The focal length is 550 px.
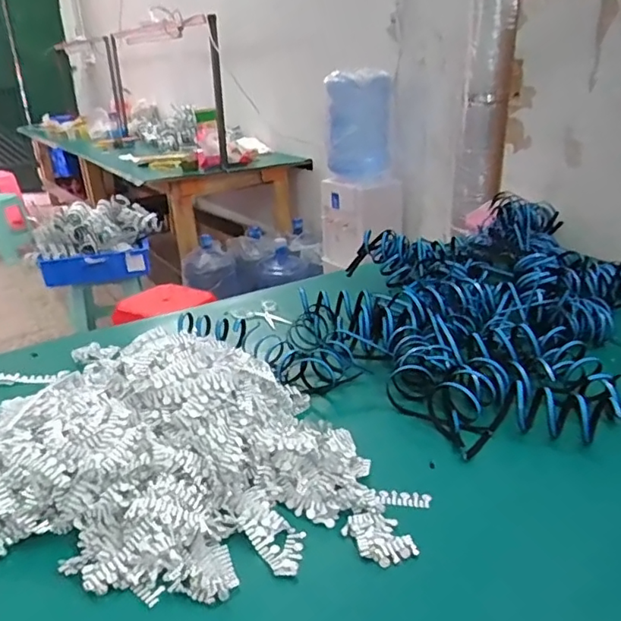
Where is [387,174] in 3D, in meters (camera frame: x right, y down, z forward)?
(0.266, -0.469, 1.899)

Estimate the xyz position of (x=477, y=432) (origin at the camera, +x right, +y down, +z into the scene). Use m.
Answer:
(0.213, 0.156, 0.702)

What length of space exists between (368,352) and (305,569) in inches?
16.45

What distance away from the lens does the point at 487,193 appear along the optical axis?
4.973 ft

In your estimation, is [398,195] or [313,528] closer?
[313,528]

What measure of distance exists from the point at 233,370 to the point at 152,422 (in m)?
0.12

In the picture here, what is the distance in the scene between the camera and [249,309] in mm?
1075

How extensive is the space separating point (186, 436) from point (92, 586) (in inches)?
6.71

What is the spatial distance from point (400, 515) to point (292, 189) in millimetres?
2101

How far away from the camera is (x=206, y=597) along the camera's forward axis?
494 millimetres

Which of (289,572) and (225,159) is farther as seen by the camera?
(225,159)

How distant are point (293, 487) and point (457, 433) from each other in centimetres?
22.9

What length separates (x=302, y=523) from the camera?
574 millimetres

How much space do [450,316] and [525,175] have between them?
0.62 m

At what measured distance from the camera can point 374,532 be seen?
0.55 metres

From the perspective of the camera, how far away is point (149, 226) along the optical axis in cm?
214.1

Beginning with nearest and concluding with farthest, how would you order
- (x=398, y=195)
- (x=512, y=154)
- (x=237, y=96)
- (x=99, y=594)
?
(x=99, y=594) → (x=512, y=154) → (x=398, y=195) → (x=237, y=96)

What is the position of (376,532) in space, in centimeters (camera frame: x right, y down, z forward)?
(6.7, 22.5, 55.6)

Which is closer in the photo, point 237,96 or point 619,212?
point 619,212

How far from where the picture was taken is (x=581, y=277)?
95.9cm

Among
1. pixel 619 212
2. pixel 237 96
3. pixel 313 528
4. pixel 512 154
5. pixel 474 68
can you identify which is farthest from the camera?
pixel 237 96

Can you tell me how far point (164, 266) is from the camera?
2524 millimetres

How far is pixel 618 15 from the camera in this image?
1.04 m
